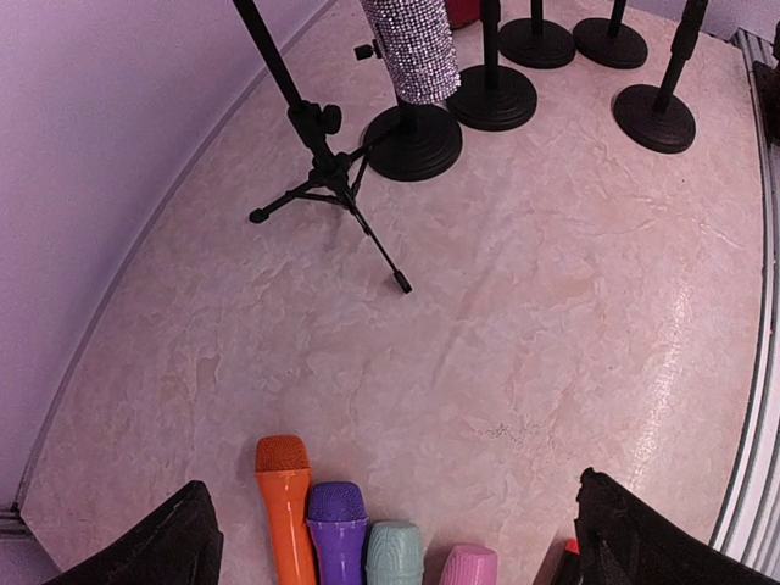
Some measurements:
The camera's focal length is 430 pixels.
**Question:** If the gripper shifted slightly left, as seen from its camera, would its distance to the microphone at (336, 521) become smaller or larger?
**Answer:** Smaller

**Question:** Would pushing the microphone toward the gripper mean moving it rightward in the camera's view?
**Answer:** Yes

